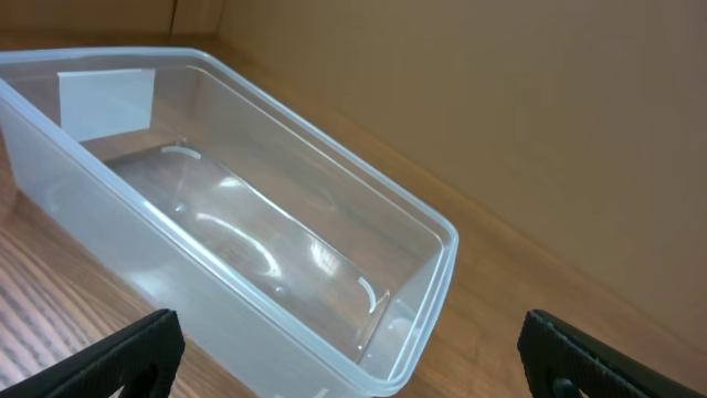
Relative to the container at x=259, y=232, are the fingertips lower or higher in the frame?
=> lower
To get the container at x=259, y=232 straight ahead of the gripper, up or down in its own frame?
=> down
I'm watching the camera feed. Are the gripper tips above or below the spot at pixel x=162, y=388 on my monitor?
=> above
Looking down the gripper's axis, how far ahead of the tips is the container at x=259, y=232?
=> 9.0 inches
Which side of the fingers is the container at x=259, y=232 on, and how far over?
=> 3.6 inches left
